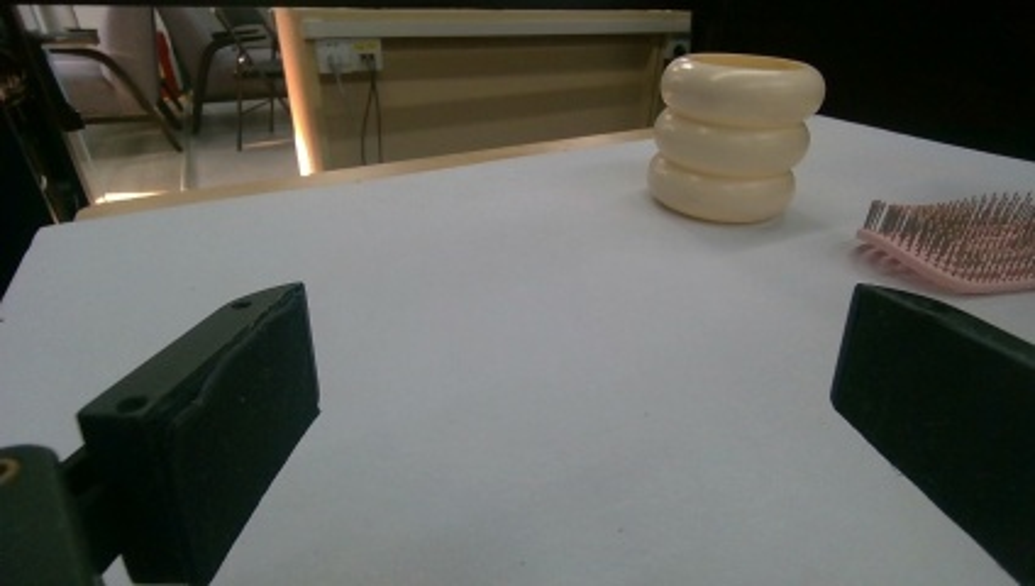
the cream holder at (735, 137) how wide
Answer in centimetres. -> It's about 10 centimetres across.
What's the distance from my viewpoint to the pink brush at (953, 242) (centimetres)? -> Depth: 31 centimetres.
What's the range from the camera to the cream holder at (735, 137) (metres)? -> 0.33 metres, roughly.
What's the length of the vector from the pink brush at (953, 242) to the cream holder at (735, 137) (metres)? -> That's roughly 0.14 metres.
